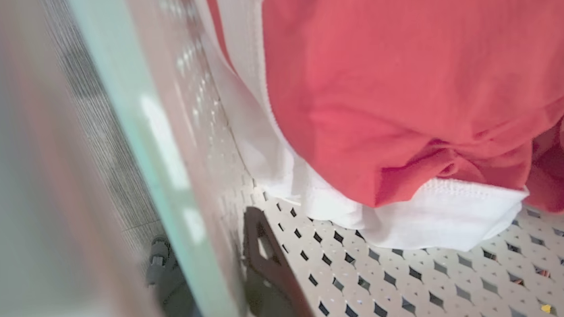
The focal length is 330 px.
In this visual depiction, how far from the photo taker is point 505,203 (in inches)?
7.42

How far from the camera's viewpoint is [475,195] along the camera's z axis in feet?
0.61

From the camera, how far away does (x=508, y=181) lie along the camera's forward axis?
0.625 feet

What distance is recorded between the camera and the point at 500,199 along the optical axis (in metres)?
0.19

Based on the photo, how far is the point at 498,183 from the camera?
19.1 cm

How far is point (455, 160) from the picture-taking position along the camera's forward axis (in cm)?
17.7
